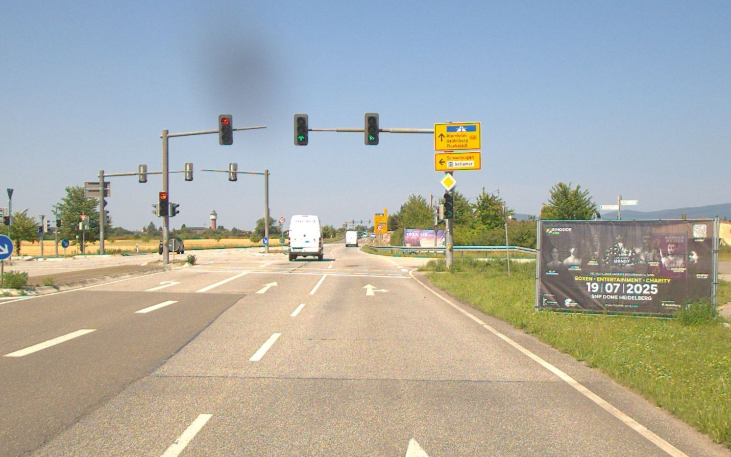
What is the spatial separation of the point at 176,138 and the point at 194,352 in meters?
29.9

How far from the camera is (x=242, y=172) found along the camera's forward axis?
62.7 m

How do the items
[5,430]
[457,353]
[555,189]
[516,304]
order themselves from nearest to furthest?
[5,430], [457,353], [516,304], [555,189]

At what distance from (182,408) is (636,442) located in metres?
3.94

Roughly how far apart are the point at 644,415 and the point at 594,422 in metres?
0.57

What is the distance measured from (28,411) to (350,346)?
5177 mm

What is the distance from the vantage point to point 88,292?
2169 cm

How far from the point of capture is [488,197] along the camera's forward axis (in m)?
75.8

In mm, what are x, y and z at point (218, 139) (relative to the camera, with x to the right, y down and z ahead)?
(-7029, -4051, 38158)

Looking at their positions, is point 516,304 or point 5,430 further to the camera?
point 516,304

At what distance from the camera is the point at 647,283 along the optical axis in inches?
600

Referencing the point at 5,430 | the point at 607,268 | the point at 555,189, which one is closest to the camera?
the point at 5,430

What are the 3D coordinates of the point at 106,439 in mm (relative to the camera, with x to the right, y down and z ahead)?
(-2017, 1562, 6188)

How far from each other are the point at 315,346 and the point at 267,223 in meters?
51.7

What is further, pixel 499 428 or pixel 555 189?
pixel 555 189

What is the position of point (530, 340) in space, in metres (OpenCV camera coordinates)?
(2.56, 1.66, 12.20)

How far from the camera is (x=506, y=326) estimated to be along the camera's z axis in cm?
1436

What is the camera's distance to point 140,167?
64262 mm

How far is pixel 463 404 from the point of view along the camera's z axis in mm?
7509

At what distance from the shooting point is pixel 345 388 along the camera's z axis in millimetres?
8159

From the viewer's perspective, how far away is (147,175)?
6408 cm

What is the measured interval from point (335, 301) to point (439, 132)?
1766 centimetres

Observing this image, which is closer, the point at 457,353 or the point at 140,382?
the point at 140,382
